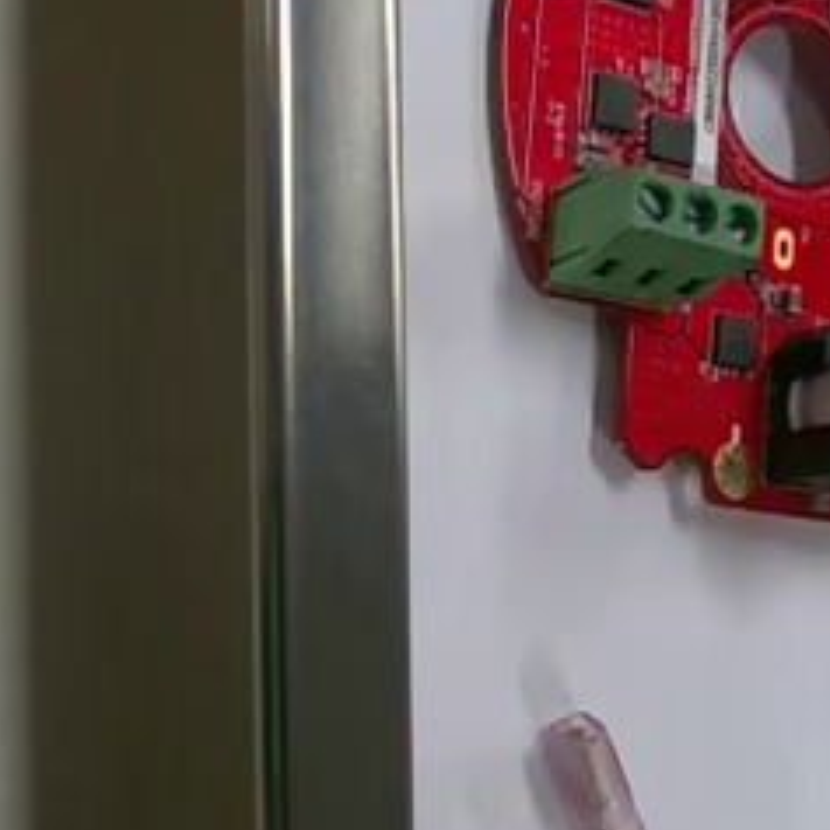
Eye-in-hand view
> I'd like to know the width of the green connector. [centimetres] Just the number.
2.2
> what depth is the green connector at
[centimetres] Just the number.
14.1
